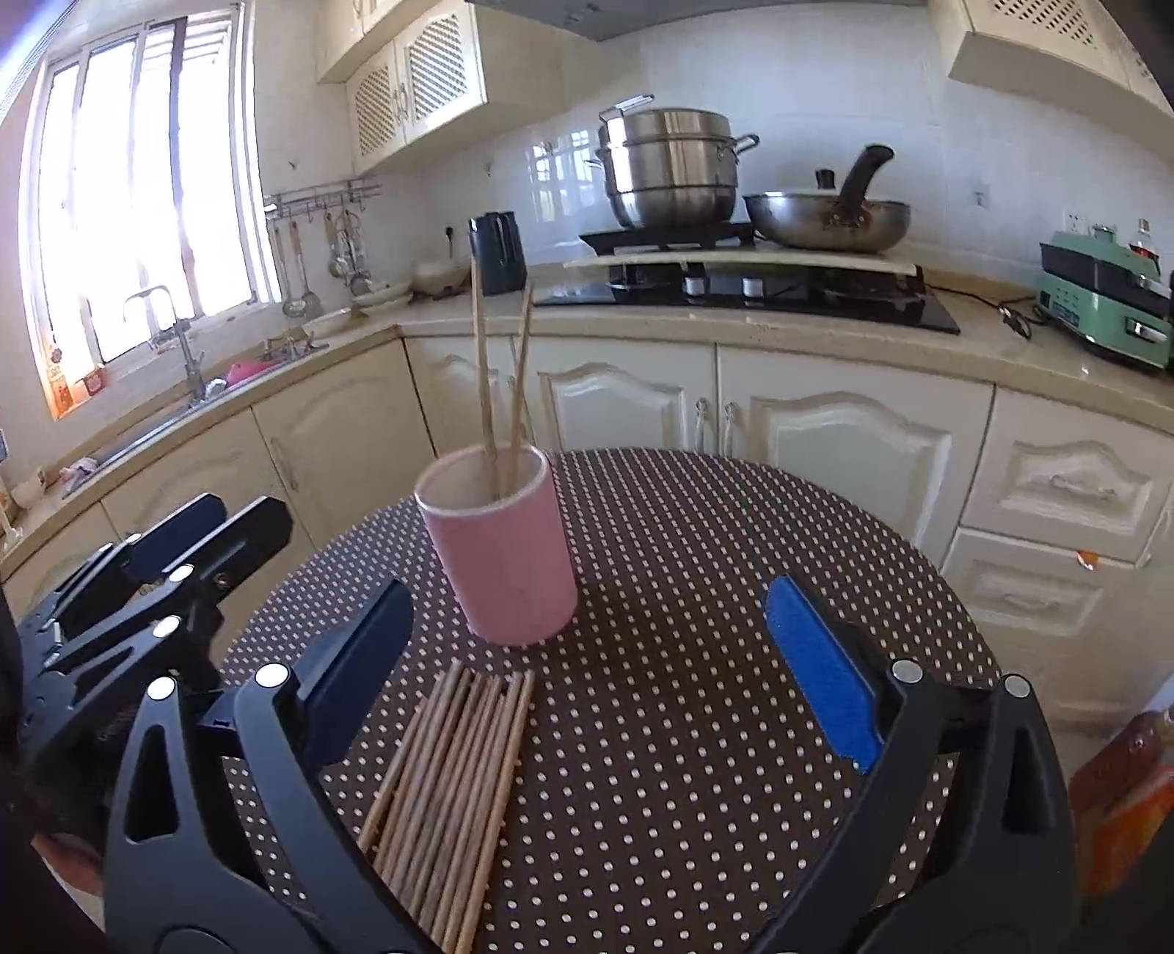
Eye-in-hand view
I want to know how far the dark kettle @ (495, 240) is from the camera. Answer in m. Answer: 1.099 m.
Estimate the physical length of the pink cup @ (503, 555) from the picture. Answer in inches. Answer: 5.3 in.
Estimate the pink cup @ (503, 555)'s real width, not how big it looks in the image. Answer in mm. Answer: 76 mm.
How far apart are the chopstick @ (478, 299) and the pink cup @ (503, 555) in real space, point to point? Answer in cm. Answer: 17.7 cm.
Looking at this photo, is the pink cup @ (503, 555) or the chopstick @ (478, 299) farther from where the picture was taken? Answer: The chopstick.
